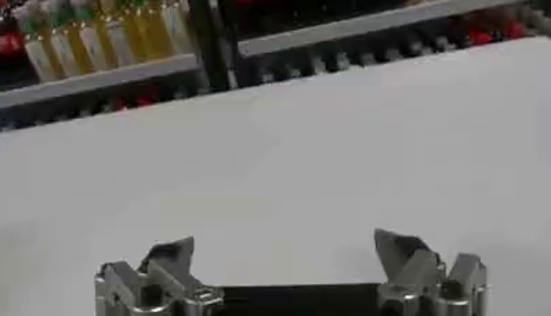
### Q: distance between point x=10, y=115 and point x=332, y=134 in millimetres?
1282

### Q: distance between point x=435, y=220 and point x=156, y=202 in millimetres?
264

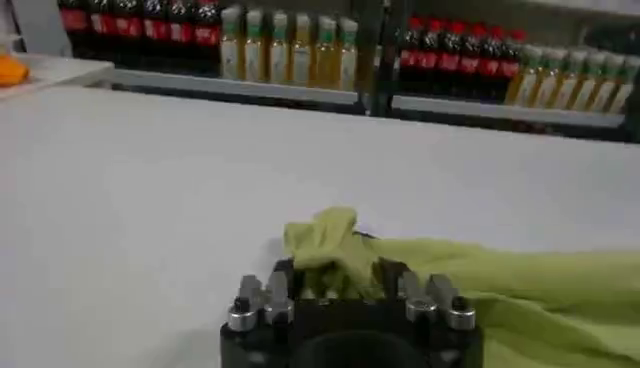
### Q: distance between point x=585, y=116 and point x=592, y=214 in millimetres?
1058

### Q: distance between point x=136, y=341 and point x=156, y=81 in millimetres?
984

